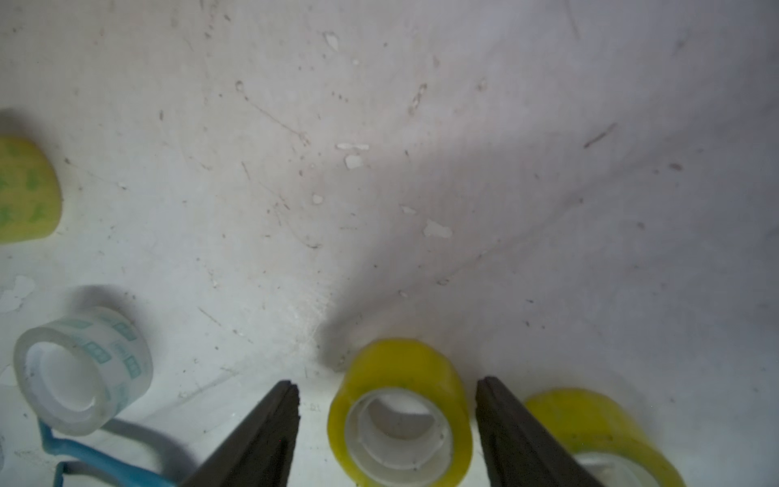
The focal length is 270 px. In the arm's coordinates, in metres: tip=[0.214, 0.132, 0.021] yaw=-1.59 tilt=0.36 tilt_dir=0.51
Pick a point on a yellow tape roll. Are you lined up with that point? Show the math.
Yellow tape roll: at (400, 417)
Where the gripper would land: (386, 393)
Offset right in the image ≈ 0.003 m
Offset up in the image ≈ -0.015 m
Image right, in the arm's axes = (cos(yaw), sin(yaw)) = (cos(-1.59), sin(-1.59)) = (-0.019, -1.000)
Image up, in the arm's axes = (-sin(yaw), cos(yaw)) = (1.000, -0.019)
Move = offset right × image right + offset up × image up = 0.003 × (-0.019, -1.000) + (-0.015) × (1.000, -0.019) = (-0.015, -0.003) m
Goal = tip + move = (0.214, 0.132) + (-0.015, -0.003) = (0.199, 0.129) m
Distance to move = √((-0.015)² + (-0.003)²) = 0.015 m
Lined up (within 0.02 m)? 0.015 < 0.02, so yes
